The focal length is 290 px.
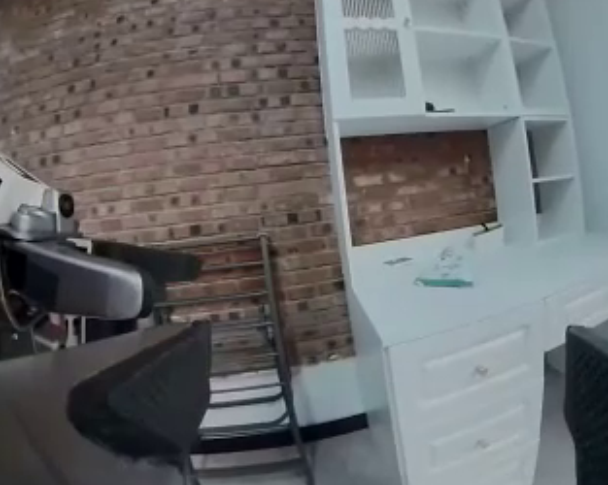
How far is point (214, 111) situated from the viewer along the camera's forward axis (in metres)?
1.118

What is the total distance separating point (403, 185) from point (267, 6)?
0.991 m

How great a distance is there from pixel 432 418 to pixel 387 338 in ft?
0.781

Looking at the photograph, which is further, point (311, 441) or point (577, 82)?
point (311, 441)

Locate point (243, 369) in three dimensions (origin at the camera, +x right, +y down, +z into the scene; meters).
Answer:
(-0.259, 0.522, 1.228)

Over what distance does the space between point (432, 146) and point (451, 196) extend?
24.6 cm

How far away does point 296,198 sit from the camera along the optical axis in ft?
3.827

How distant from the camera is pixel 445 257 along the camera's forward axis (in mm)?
820

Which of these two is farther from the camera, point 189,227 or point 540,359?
point 189,227

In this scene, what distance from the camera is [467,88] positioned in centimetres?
102.4

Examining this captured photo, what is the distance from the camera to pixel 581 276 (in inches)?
21.22

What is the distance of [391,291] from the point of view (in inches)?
31.05

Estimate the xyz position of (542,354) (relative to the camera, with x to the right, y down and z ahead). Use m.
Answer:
(0.558, 0.304, 0.559)

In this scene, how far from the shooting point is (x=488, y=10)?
0.788m

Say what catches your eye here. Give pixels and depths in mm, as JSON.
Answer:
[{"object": "pouch", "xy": [447, 270], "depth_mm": 787}]

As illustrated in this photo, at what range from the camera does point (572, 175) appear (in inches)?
33.19

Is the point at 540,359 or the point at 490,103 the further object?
the point at 490,103

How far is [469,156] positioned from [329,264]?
0.801m
